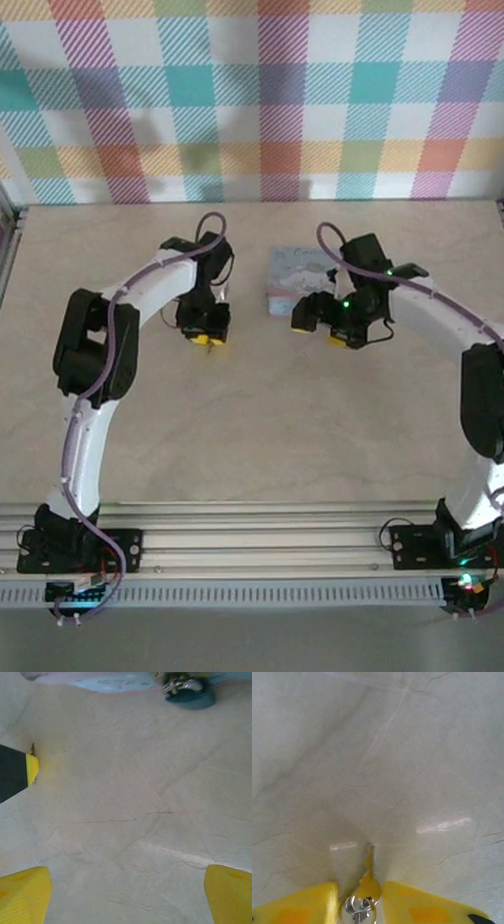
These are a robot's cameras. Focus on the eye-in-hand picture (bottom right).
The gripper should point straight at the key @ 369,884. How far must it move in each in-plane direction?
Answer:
0.2 in right and 0.2 in up.
